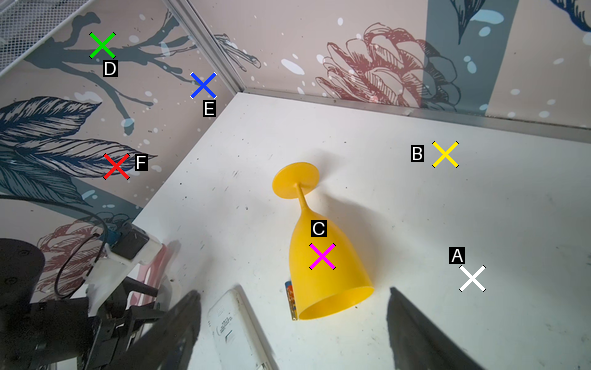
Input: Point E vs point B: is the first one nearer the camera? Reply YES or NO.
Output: NO.
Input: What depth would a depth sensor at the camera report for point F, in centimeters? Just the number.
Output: 54.5
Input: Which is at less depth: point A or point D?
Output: point A
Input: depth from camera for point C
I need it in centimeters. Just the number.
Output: 20.9
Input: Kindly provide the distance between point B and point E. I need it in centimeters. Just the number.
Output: 64.3
